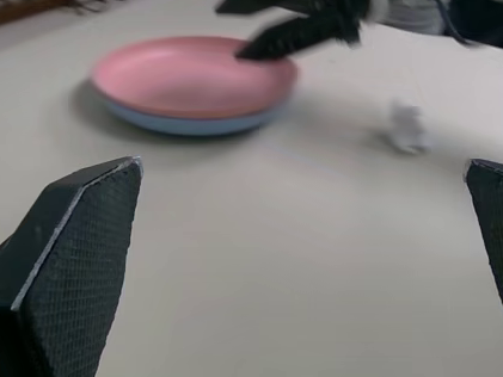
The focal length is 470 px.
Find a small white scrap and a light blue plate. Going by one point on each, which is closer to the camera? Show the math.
Small white scrap: at (406, 134), depth ≈ 41.2 cm
Light blue plate: at (194, 128), depth ≈ 37.1 cm
Compare the depths: 37.1 < 41.2
Answer: light blue plate
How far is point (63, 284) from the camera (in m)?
0.07
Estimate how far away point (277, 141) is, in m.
0.40
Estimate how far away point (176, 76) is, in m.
0.48
